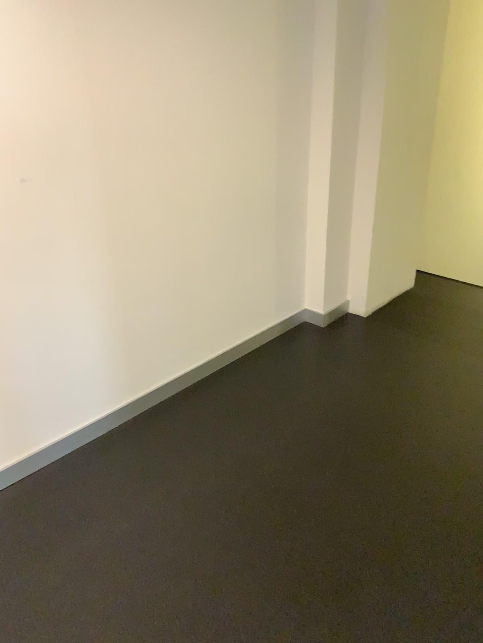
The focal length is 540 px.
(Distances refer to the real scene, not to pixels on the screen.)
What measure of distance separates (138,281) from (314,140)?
1.12m

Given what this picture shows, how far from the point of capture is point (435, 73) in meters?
2.85

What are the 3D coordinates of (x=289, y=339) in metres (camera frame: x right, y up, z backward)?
(0.26, -0.11, -2.95)

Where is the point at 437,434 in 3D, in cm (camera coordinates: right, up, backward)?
(80, -47, -220)

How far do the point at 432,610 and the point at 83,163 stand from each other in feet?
5.81

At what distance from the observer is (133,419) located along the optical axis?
2.33 metres

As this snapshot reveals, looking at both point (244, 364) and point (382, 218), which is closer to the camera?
point (244, 364)

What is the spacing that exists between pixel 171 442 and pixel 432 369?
1334mm

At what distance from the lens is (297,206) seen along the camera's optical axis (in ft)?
8.96

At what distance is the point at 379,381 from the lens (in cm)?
255

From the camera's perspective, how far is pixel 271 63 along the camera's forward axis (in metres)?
2.34

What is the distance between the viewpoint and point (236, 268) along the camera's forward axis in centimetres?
258

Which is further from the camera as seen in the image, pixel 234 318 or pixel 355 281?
pixel 355 281

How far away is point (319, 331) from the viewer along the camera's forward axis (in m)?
3.01

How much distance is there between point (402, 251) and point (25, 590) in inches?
104

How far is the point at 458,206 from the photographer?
154 inches

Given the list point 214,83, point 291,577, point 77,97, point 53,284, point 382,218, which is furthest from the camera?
point 382,218

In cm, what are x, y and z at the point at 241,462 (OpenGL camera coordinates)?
(0, -55, -208)

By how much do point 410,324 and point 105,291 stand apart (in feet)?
5.89

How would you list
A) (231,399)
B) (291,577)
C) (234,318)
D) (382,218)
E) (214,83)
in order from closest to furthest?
(291,577), (214,83), (231,399), (234,318), (382,218)

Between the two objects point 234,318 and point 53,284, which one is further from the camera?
point 234,318

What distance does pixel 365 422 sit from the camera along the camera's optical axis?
7.50 feet

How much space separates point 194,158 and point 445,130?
2326 millimetres
